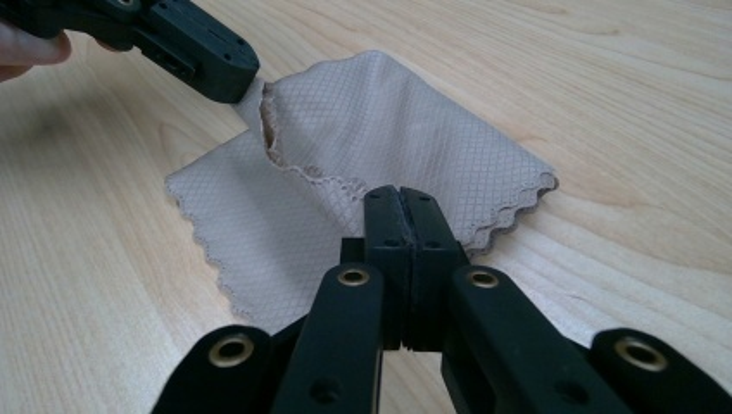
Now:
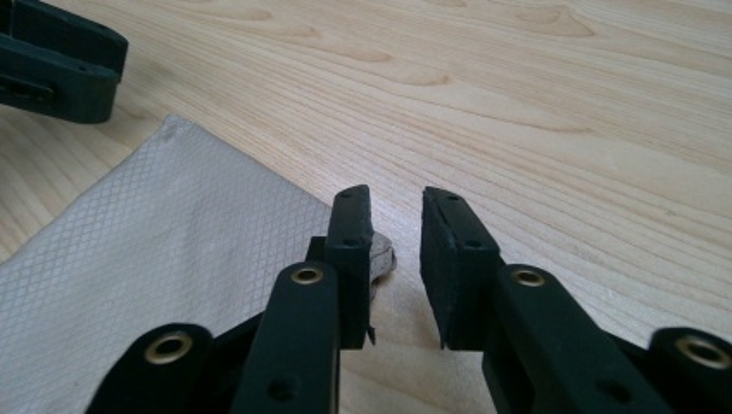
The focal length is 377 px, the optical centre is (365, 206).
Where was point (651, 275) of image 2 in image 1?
out of view
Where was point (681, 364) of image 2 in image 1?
on the gripper
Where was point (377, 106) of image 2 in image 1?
[554, 44]
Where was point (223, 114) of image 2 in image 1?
[422, 35]
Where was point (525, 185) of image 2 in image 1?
[687, 113]
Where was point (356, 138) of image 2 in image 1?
[537, 64]
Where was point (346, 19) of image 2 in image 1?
out of view
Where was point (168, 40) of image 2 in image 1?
out of view
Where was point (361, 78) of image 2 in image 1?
[540, 23]
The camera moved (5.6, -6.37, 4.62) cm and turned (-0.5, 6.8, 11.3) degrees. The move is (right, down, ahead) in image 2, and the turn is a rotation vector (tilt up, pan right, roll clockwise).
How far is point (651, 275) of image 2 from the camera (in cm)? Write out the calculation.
Match in image 1: out of view, so can't triangulate
Estimated depth: about 12.1 cm
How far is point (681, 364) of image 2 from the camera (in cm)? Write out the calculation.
Match in image 1: it moves with the camera, so can't triangulate
Estimated depth: about 5.2 cm
